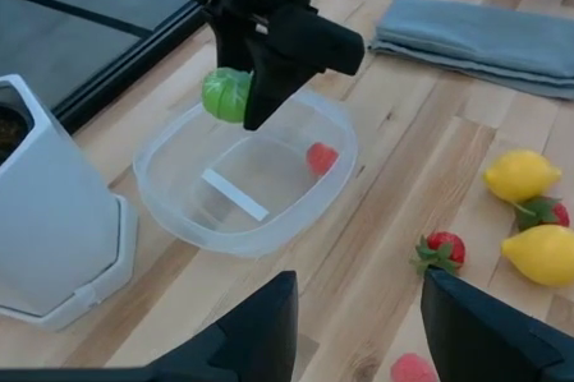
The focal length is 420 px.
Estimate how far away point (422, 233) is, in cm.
34.1
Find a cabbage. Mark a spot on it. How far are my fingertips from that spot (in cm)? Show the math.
Where the fingertips would meet: pixel (357, 287), depth ≈ 11.0 cm
Cabbage: pixel (225, 93), depth ≈ 32.9 cm
Ahead = object depth - fingertip depth = 32.9 - 11.0 = 21.9 cm
Right of the fingertips ≈ -8.4 cm
Down from the fingertips ≈ -11.6 cm
Distance = √(ahead² + right² + down²) = √(21.9² + (-8.4)² + (-11.6)²) = 26.2 cm
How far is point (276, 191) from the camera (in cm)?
37.6
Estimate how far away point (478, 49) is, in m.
0.449
